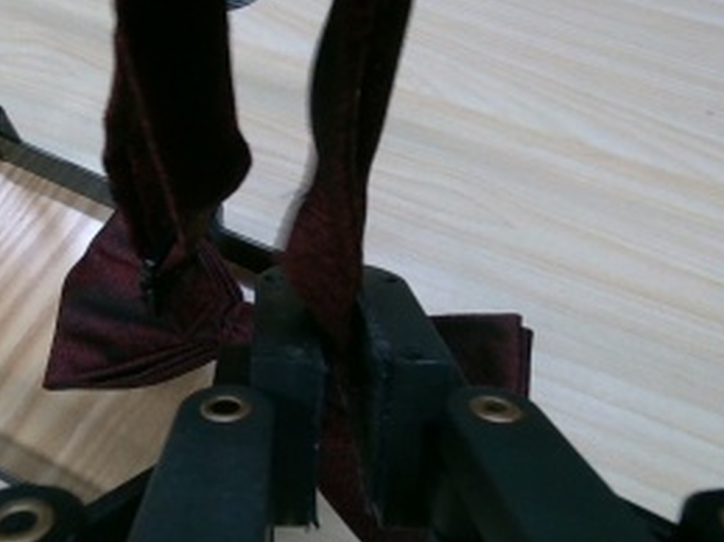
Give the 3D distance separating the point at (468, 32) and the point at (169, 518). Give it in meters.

~0.291 meters

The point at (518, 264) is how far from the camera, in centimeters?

~24.5 centimeters

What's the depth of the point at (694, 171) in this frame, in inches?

~10.9 inches

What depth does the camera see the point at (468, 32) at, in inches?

~11.8 inches

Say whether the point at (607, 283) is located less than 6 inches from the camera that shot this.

No

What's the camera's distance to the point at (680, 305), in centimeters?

~24.6 centimeters

